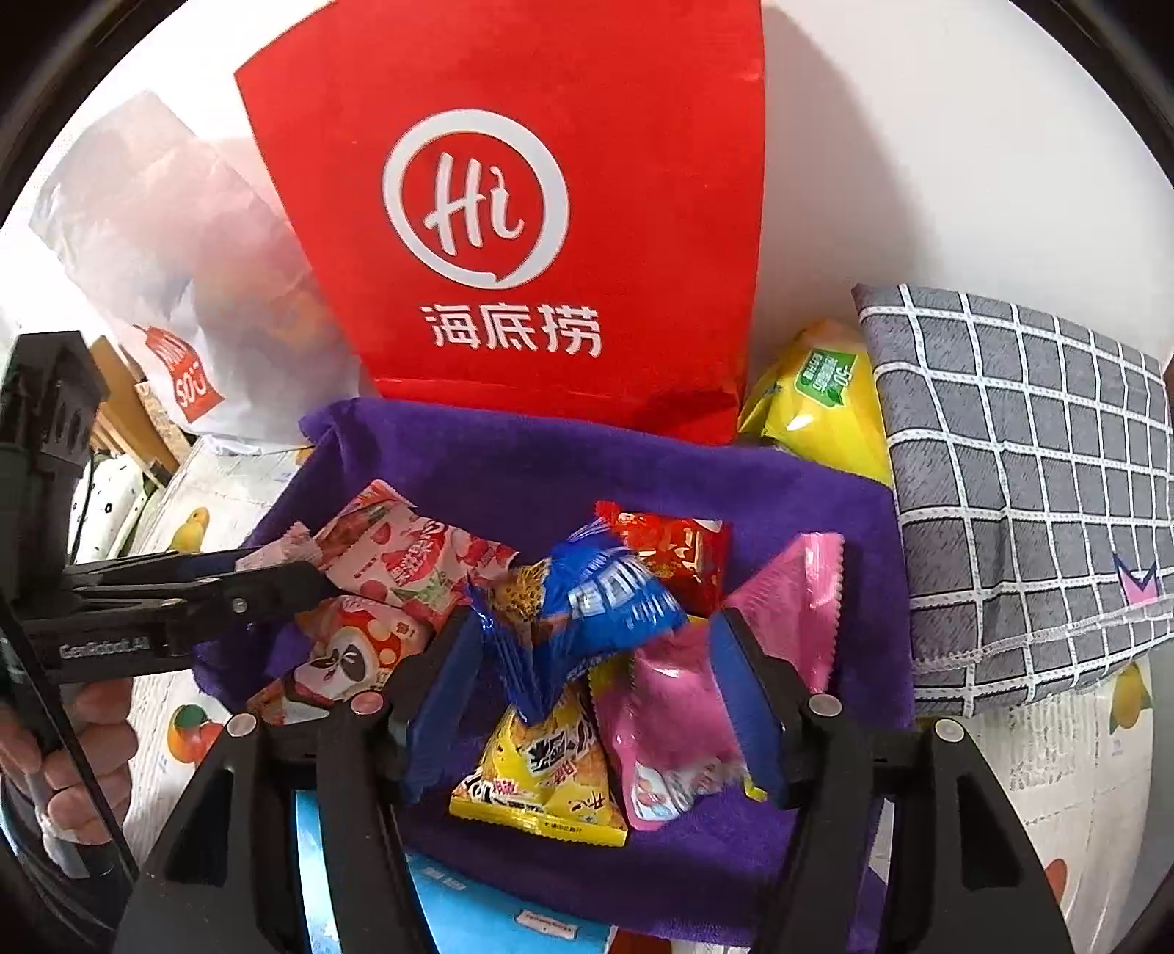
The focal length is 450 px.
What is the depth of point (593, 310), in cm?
18.0
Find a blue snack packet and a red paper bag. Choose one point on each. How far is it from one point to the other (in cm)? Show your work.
Blue snack packet: at (605, 604), depth ≈ 13.1 cm
Red paper bag: at (523, 194), depth ≈ 14.0 cm
Difference in the image plane ≈ 14.9 cm
Depth difference = 14.0 - 13.1 = 0.9 cm
Total distance = √(difference in the image plane² + depth difference²) = √(14.9² + 0.9²) = 14.9 cm
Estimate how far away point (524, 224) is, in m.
0.15
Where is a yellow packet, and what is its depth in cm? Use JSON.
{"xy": [540, 780], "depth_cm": 12.7}
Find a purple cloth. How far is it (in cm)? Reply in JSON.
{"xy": [523, 481], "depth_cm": 24.7}
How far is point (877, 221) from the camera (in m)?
0.20
